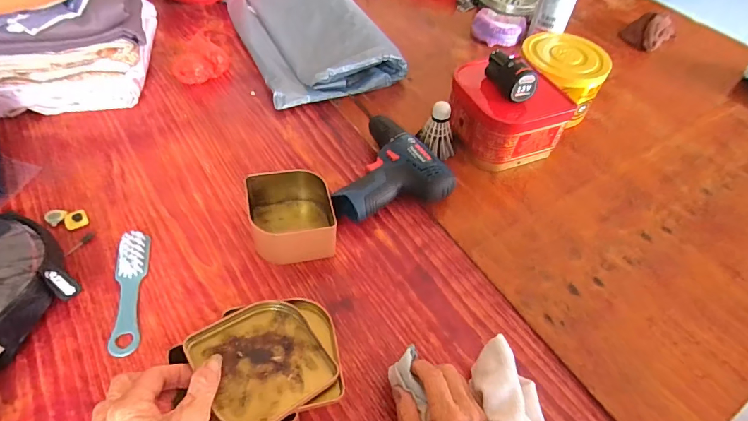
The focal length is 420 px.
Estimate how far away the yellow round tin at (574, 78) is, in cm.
68.9
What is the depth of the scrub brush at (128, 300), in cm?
46.5
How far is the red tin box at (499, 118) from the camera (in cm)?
62.7
